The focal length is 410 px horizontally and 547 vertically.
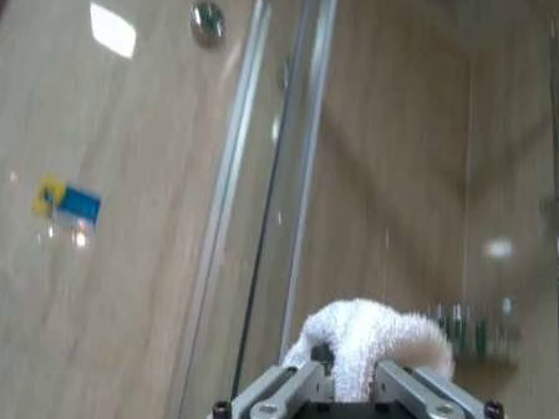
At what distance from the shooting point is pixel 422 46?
144.8 cm

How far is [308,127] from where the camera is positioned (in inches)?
24.85

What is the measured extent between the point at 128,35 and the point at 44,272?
17.85 inches

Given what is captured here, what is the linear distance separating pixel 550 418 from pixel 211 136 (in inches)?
38.67

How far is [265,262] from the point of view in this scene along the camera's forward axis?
0.602 m

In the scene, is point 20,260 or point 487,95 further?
point 487,95

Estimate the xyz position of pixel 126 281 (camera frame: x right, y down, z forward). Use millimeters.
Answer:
(-318, 114, 900)

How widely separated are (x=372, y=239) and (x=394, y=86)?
1.402 ft

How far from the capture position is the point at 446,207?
4.349 ft

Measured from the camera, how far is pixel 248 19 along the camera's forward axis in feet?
3.850

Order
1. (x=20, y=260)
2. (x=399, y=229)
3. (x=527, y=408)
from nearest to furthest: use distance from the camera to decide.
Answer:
(x=20, y=260) < (x=527, y=408) < (x=399, y=229)

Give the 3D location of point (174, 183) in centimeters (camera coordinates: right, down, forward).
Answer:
(-23.8, -4.7, 98.7)

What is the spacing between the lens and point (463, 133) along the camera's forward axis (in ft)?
4.706

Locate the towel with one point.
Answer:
[362, 342]

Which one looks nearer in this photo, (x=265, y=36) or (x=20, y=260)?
(x=20, y=260)

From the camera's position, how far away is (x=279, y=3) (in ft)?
3.753

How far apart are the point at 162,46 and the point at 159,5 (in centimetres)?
8.7

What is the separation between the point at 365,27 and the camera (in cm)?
136.1
